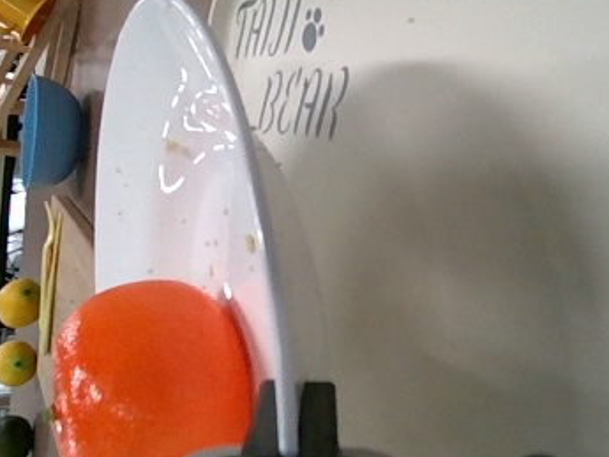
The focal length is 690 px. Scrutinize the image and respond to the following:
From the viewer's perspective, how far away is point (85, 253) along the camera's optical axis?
0.648m

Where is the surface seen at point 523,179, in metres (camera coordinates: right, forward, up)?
(0.056, 0.171, 0.013)

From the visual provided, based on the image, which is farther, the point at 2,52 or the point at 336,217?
the point at 2,52

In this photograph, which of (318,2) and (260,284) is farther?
(318,2)

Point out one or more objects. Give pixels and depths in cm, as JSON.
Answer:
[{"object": "tray", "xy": [574, 193], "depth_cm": 15.7}, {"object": "orange", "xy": [143, 378], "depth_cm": 19.9}, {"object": "plate", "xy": [177, 156], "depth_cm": 25.4}]

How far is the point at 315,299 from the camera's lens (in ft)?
0.559

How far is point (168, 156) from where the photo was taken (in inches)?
10.14

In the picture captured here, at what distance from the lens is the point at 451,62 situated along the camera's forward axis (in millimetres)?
198

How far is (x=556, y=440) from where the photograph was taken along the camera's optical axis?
0.529 ft

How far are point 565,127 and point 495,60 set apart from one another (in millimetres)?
32

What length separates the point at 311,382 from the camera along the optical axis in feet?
0.512

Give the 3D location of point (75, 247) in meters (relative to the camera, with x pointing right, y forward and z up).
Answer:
(-0.227, 0.696, -0.018)

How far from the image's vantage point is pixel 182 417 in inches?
7.69

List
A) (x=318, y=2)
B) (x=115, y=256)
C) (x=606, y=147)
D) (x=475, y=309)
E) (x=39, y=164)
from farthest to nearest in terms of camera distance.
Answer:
(x=39, y=164) > (x=115, y=256) > (x=318, y=2) > (x=475, y=309) > (x=606, y=147)

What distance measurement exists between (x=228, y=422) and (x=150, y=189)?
0.108 m

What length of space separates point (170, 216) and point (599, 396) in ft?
0.559

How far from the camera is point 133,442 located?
192mm

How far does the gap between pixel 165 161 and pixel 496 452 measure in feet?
0.510
